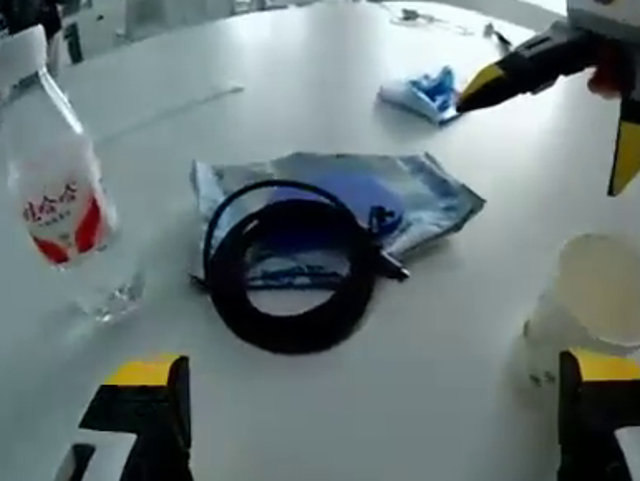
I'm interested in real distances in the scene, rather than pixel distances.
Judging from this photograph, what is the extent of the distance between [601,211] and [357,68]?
433 mm

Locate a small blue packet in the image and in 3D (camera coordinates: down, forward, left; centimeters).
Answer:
[426, 95], at (-18.9, 41.6, -13.7)

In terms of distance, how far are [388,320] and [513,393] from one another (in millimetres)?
89

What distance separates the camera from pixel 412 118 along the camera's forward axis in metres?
0.406

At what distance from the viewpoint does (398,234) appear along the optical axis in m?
0.249

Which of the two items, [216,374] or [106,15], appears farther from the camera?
[106,15]

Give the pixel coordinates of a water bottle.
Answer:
[52,186]

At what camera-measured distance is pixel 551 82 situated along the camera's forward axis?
0.679 feet

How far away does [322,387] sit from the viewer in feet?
0.590

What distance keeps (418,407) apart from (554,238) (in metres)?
0.197

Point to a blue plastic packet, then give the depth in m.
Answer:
(372,186), 0.284 m

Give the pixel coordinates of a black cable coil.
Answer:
[292, 266]

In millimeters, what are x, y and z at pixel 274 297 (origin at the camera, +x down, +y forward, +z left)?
(36, 222, 29)

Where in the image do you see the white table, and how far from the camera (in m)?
(347, 465), 0.149 m

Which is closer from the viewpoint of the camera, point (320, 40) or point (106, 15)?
point (320, 40)

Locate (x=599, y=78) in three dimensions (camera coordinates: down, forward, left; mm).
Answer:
(-124, 188, -216)

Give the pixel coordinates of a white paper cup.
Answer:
(601, 299)

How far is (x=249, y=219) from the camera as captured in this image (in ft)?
0.816

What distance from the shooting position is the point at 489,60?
0.667 meters

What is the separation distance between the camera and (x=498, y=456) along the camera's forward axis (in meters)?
0.143

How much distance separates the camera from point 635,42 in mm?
137

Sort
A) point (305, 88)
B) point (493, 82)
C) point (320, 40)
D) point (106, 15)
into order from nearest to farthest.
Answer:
point (493, 82), point (305, 88), point (320, 40), point (106, 15)
